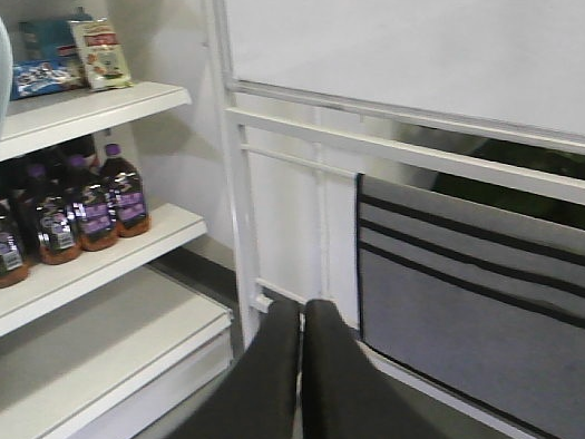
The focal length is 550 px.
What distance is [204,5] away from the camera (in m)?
0.810

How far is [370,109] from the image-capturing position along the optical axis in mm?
688

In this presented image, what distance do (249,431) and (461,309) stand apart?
2.201ft

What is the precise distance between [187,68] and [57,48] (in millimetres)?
274

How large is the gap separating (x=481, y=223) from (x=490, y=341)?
0.153 metres

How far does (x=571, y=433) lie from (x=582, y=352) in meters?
0.109

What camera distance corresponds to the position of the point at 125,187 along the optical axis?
1.132 m

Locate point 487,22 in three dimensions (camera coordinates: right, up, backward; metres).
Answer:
(0.198, 0.200, -0.551)

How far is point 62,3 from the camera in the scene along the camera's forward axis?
4.092ft

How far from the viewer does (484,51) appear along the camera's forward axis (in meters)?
0.566

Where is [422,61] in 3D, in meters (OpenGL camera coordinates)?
(0.148, 0.179, -0.617)

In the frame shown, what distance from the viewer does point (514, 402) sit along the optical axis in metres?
0.685

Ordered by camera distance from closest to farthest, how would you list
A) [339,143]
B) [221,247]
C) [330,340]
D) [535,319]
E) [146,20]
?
[330,340]
[535,319]
[339,143]
[146,20]
[221,247]

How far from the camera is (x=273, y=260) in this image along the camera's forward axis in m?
1.252

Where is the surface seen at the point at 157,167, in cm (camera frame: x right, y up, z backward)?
(-36.6, 14.2, -150.2)

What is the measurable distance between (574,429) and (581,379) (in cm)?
6.8

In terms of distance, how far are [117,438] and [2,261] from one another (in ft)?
1.532

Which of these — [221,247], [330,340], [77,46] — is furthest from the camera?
[221,247]

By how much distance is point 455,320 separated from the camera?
28.03 inches

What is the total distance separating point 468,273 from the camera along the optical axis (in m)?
0.675

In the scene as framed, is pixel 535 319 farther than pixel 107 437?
No

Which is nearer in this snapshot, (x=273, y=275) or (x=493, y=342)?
(x=493, y=342)

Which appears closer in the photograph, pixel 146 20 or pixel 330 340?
pixel 330 340
